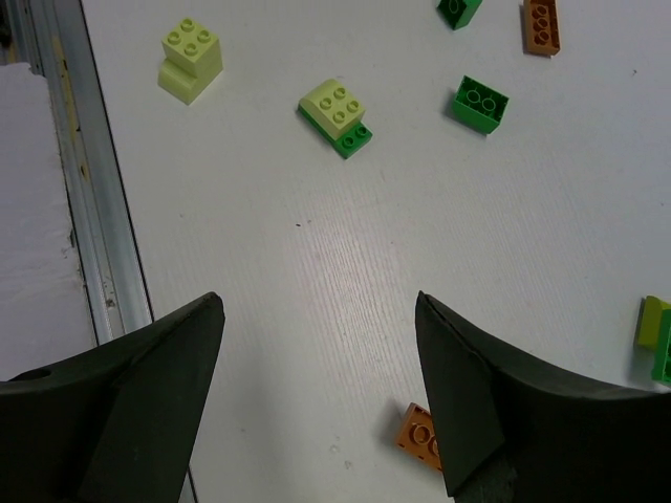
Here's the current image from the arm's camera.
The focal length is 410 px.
**Choose right or left: which side of the green lego located at x=478, y=105 is the lime-on-green brick located at x=329, y=104 on in the image?
[A] right
[B] left**
B

**Compared to the lime-on-green brick located at x=329, y=104, does the orange brick located at x=541, y=21 lie to the left or the right in this wrist-camera image?
[A] right
[B] left**
A

**Which direction on screen, down or up, brings the green lego located at x=478, y=105 to the orange brick located at x=541, y=21?
[A] up
[B] down**
A

**Would a 0.75 m advance of the gripper push its fingertips past the spot where they're even with the orange brick located at x=541, y=21?
[A] No
[B] Yes**
B

**Moving the gripper 0.09 m ahead, are its fingertips carried past the lime-on-green brick located at x=329, y=104?
[A] No
[B] Yes**
A

**To place the lime-on-green brick located at x=329, y=104 at the orange brick located at x=541, y=21, would a person move it down or up in the picture?
[A] down
[B] up**
B

